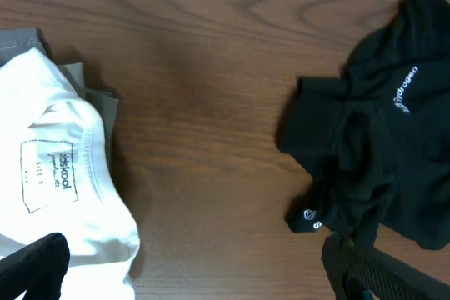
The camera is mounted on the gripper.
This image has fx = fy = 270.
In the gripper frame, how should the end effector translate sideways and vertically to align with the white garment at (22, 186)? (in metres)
The in-plane displacement from the gripper axis to the white garment at (22, 186) amounts to 0.136 m to the left and 0.045 m down.

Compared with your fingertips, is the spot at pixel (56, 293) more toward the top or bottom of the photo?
The spot at pixel (56, 293) is nearer the bottom of the photo than the fingertips.

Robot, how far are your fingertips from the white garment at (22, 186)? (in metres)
0.177 m from the fingertips.

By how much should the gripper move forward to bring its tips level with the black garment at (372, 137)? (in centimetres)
Roughly 20.5 cm.

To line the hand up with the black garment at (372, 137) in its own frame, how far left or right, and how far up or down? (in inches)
Move 7.7 in to the right and 1.8 in down.

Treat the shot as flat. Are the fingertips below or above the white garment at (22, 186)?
The fingertips appear below the white garment at (22, 186) in the shot.

